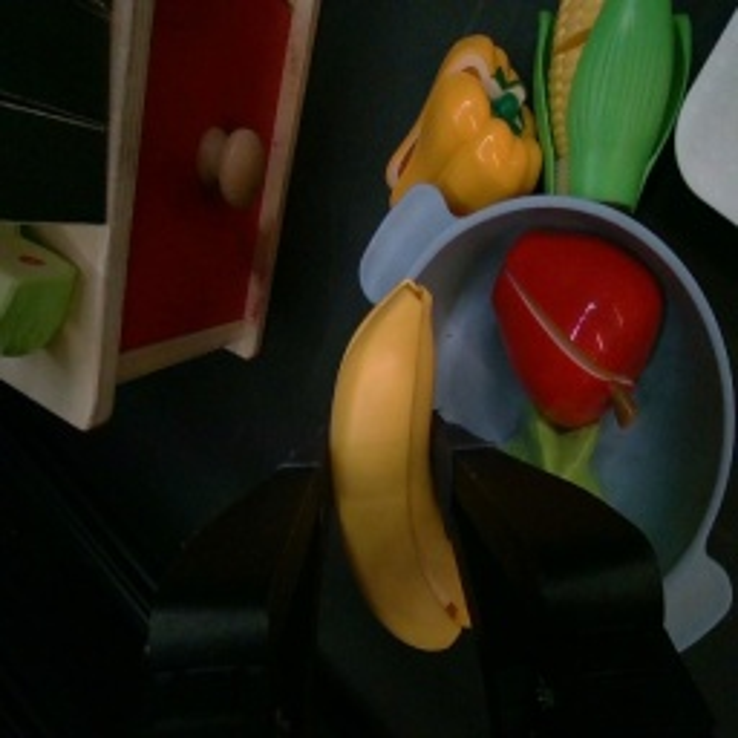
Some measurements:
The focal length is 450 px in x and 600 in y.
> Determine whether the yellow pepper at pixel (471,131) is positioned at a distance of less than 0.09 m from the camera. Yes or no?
No.
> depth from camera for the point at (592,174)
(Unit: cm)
15.0 cm.
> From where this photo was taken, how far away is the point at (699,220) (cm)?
17.3 cm.
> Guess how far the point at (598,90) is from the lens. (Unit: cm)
14.5 cm.
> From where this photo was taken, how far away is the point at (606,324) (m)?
0.139 m.
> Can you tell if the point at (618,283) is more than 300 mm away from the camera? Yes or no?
No.
